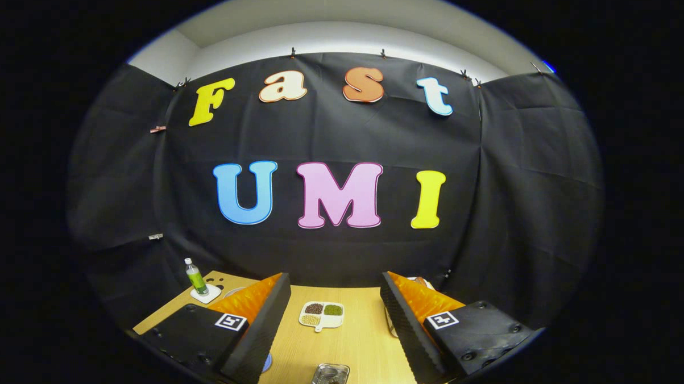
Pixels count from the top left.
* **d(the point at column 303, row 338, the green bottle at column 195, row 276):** 53.0 centimeters
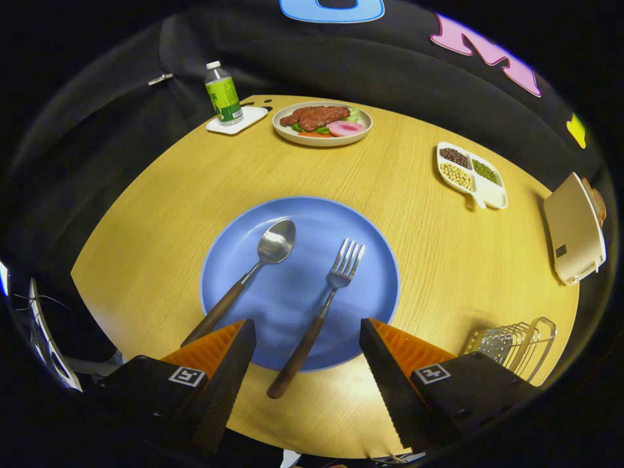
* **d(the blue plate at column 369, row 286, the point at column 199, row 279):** 20.3 centimeters
